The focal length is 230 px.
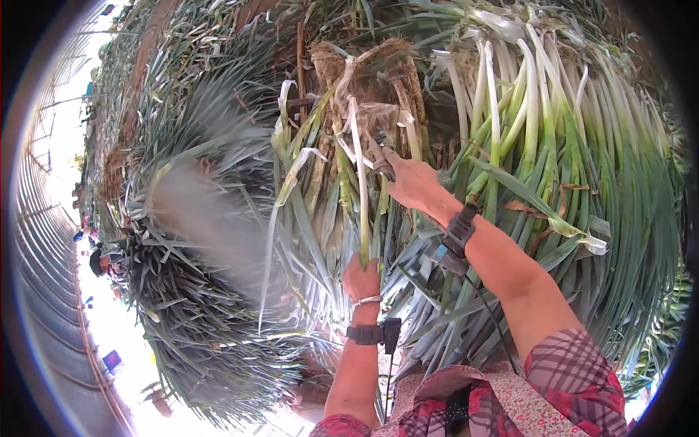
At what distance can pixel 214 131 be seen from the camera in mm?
684

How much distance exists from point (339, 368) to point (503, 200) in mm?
428

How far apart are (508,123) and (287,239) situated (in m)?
0.62

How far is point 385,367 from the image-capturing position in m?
1.18

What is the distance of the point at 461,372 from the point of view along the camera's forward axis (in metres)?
0.26

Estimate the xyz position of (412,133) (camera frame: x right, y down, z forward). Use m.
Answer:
(0.133, -0.226, 0.508)

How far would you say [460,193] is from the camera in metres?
0.40

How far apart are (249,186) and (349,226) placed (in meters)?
0.48

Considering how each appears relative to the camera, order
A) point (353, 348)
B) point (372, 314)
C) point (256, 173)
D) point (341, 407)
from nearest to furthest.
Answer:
1. point (341, 407)
2. point (353, 348)
3. point (372, 314)
4. point (256, 173)

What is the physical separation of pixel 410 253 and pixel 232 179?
2.319 ft

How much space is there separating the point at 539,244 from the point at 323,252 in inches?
20.64

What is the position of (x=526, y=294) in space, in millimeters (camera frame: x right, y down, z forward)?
(210, 86, 212)

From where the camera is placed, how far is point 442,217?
30.3 centimetres

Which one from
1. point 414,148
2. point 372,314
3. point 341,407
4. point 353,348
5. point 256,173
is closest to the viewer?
point 341,407

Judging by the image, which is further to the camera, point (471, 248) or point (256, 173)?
point (256, 173)

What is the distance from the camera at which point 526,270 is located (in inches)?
8.75

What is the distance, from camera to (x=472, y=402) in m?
0.19

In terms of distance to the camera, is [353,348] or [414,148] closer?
[353,348]

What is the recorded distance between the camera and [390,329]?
371 millimetres

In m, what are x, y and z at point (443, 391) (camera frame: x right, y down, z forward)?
(0.146, 0.283, 0.285)

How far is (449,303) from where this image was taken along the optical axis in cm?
40.1

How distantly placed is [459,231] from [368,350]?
0.812 ft
